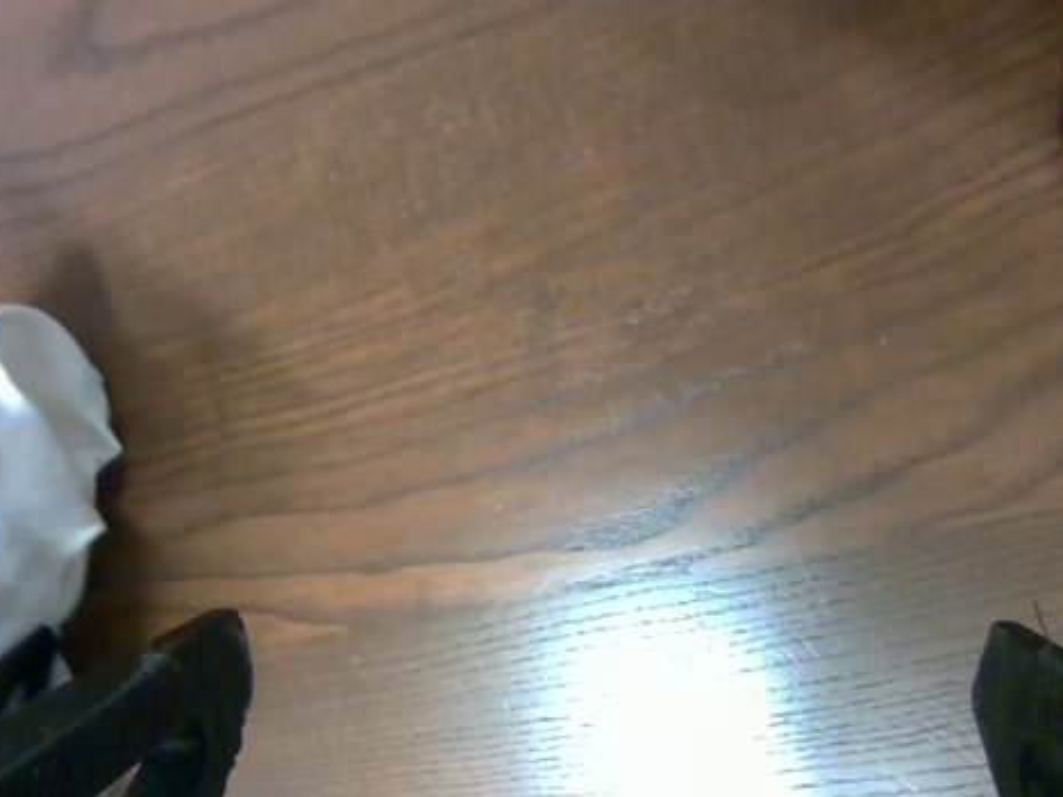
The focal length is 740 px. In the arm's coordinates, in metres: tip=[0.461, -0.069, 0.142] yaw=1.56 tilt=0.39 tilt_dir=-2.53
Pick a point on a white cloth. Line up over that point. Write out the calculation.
White cloth: at (7, 443)
Going straight down, the gripper lands at: (725, 461)
Error right in the image ≈ -0.253 m
Error up in the image ≈ 0.001 m
Image right, in the arm's axes = (cos(yaw), sin(yaw)) = (cos(1.56), sin(1.56)) = (0.011, 1.000)
Image up, in the arm's axes = (-sin(yaw), cos(yaw)) = (-1.000, 0.011)
Move = error right * image right + error up * image up = -0.253 * (0.011, 1.000) + 0.001 * (-1.000, 0.011) = (-0.004, -0.253) m
Target = tip + move = (0.461, -0.069) + (-0.004, -0.253) = (0.457, -0.322) m
Length of the move = sqrt((-0.004)^2 + (-0.253)^2) = 0.253 m
Lined up to begin with (within 0.02 m)? 0.253 >= 0.02, so no
